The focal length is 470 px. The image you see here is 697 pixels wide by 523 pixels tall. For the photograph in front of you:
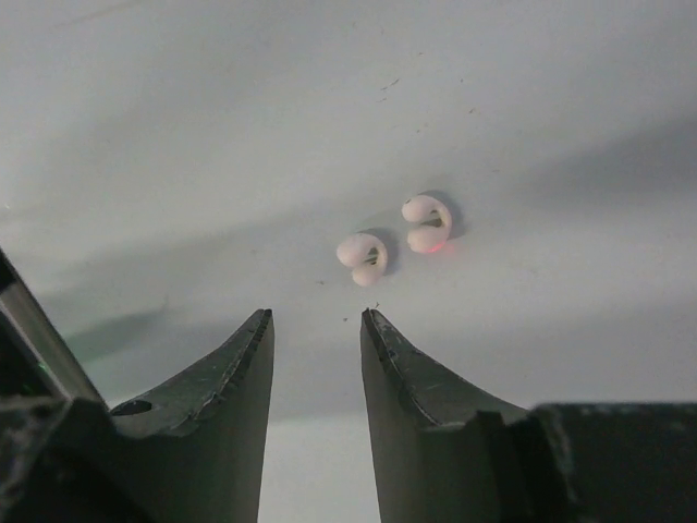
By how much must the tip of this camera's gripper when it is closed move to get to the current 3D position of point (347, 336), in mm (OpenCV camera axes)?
(9, 25, 119)

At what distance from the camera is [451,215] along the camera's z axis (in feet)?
0.758

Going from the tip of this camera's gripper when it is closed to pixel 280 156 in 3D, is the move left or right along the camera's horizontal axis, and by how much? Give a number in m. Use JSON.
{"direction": "left", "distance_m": 0.022}

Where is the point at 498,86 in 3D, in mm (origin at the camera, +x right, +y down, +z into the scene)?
(63, -74, 202)

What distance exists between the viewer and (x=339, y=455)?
0.316 metres

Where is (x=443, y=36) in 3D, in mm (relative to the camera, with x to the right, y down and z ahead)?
(39, -92, 194)

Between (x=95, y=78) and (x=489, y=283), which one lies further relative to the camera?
(x=489, y=283)

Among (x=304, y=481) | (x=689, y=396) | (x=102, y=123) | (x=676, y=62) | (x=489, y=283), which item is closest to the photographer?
(x=676, y=62)

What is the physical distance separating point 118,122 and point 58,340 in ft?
0.510

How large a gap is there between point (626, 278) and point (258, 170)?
0.190m

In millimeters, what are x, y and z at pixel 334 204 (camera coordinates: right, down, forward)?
(-7, -28, 231)

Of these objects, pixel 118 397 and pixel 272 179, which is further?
pixel 118 397

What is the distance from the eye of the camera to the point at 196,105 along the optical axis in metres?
0.212

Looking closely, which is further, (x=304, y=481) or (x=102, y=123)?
(x=304, y=481)

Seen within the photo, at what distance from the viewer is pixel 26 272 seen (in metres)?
0.262

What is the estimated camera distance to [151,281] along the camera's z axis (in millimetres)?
259

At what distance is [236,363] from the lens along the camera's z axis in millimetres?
95

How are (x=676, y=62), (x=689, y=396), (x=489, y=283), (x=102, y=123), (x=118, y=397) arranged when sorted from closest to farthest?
(x=676, y=62) → (x=102, y=123) → (x=489, y=283) → (x=689, y=396) → (x=118, y=397)

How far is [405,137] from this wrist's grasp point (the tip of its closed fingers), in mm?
105

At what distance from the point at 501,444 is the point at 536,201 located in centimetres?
20.1

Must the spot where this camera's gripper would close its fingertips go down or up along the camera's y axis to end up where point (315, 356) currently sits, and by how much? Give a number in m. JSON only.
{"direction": "down", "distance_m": 0.039}

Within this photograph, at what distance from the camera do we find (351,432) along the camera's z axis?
0.304 metres

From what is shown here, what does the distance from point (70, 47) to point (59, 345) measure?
184mm

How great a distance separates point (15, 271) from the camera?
26.5 cm

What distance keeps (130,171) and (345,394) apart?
17.8 centimetres

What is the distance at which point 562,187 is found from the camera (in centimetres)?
22.2
